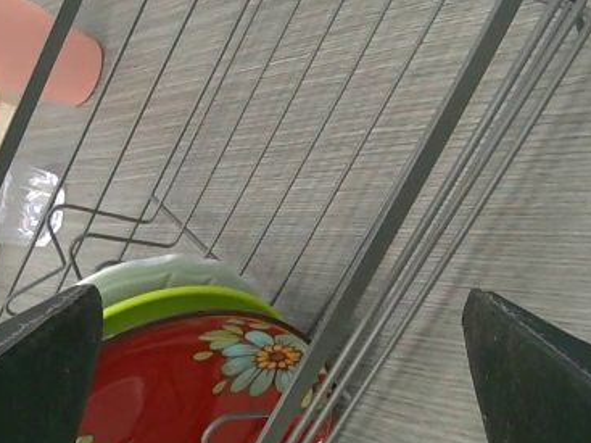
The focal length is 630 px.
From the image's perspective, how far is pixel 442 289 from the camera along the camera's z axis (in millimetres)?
291

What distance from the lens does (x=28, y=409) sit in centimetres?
10.7

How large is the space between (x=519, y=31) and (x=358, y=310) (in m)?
0.152

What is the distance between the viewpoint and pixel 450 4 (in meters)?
0.317

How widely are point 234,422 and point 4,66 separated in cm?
33.7

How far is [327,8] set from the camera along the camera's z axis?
14.61 inches

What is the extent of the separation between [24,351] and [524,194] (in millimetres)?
225

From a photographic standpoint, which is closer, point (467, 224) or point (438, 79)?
point (467, 224)

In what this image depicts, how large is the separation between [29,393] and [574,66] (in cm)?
25.1

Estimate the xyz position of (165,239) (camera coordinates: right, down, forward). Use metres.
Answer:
(-0.089, 0.012, 0.429)

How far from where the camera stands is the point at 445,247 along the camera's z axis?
0.965ft

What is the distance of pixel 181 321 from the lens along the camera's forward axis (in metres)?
0.245

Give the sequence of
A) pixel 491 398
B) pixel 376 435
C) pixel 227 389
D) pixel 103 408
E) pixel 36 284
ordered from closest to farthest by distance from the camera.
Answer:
pixel 491 398 < pixel 103 408 < pixel 227 389 < pixel 376 435 < pixel 36 284

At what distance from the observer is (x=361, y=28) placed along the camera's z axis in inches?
13.85

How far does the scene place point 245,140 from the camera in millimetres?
395

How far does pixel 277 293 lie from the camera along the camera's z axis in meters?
0.350

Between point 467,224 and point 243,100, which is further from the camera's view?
point 243,100

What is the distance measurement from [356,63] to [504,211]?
11.8cm

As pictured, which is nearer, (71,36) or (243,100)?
(243,100)

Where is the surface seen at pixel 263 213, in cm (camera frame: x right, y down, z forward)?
(-1.9, -0.5, 37.3)

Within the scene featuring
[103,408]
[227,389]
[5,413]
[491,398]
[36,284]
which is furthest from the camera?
[36,284]

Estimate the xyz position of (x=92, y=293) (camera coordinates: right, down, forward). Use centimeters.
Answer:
(-4.6, 1.6, 14.2)

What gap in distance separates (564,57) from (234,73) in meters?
0.212
